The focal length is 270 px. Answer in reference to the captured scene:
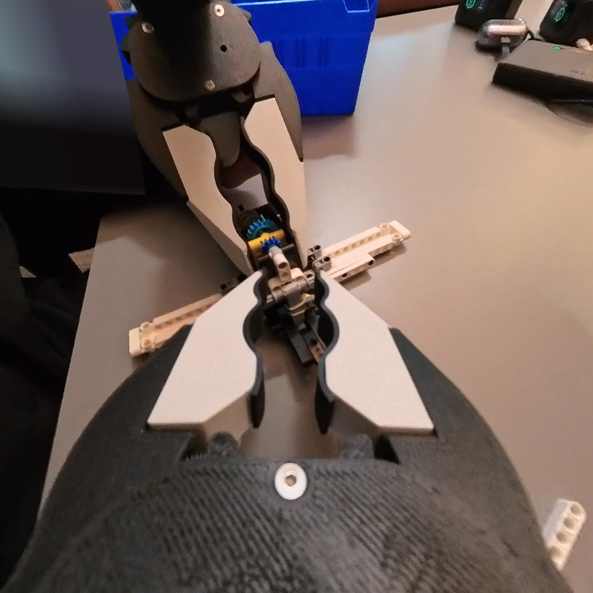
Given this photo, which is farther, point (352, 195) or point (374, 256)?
point (352, 195)

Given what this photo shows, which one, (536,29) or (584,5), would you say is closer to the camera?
(584,5)

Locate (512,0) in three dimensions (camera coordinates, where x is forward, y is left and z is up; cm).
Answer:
(36.7, -29.4, 40.5)

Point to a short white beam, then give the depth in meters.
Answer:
[563,529], 0.136 meters

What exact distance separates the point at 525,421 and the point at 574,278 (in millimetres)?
125

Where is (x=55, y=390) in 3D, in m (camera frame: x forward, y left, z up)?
(0.199, 0.181, -0.070)

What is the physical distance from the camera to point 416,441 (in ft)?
0.20

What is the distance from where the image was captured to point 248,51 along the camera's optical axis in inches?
5.99

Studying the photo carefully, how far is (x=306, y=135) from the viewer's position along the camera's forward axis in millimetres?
315

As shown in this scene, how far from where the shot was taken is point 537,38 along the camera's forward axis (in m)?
0.39

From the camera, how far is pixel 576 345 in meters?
0.19

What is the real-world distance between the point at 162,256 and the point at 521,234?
1.033 ft

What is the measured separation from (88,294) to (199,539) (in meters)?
0.25

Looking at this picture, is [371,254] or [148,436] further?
[371,254]

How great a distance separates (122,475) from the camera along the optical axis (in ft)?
0.18

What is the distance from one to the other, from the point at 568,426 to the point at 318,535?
203 mm

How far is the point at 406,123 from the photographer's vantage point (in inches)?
12.38

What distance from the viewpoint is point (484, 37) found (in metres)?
0.37

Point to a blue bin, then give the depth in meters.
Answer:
(318, 46), 0.265 meters
